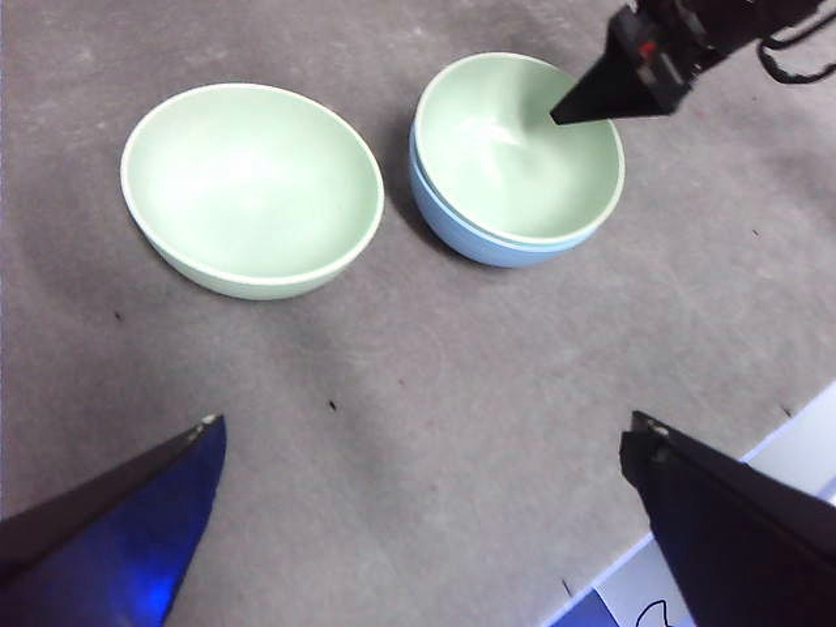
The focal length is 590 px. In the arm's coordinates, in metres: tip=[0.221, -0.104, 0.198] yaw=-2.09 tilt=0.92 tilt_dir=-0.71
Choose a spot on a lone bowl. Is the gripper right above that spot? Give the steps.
Lone bowl: pixel (251, 186)
Spot straight below the gripper: (332, 565)
Error right in the image ≈ -0.070 m
Error up in the image ≈ 0.219 m
Image right, in the arm's axes = (cos(yaw), sin(yaw)) = (cos(-2.09), sin(-2.09)) = (-0.496, -0.868)
Image up, in the arm's axes = (-sin(yaw), cos(yaw)) = (0.868, -0.496)
Move = error right × image right + error up × image up = -0.070 × (-0.496, -0.868) + 0.219 × (0.868, -0.496) = (0.225, -0.048) m
Target = tip + move = (0.221, -0.104) + (0.225, -0.048) = (0.446, -0.152) m
Distance to move = √(0.225² + (-0.048)²) = 0.230 m
Lined up (within 0.02 m)? 0.230 ≥ 0.02, so no
